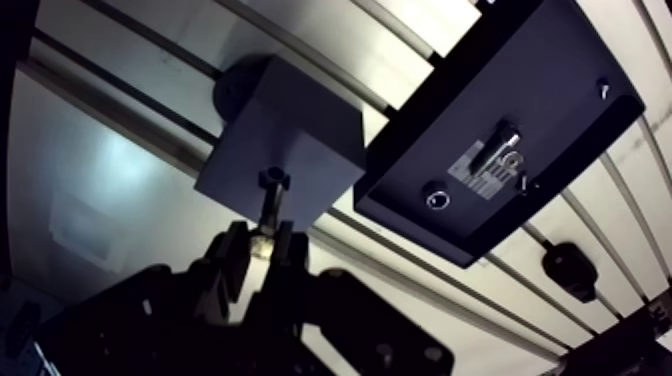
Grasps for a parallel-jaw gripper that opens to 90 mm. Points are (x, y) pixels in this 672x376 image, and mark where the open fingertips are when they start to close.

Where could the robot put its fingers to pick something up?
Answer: [[476, 138], [504, 158]]

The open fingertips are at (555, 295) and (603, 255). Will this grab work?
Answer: Yes

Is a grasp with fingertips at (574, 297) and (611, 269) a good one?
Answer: No

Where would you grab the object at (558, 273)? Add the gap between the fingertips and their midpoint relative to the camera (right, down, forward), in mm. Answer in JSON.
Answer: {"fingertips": [[554, 288], [591, 257]], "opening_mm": 57, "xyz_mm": [265, 83, 355]}

